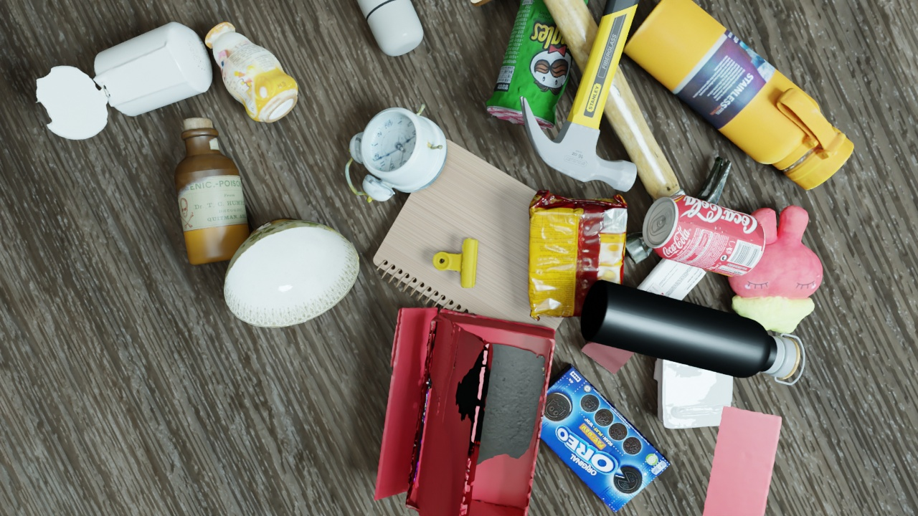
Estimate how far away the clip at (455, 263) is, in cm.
70.2
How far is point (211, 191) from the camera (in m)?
0.689
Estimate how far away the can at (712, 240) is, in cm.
64.5
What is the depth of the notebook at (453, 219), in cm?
71.7
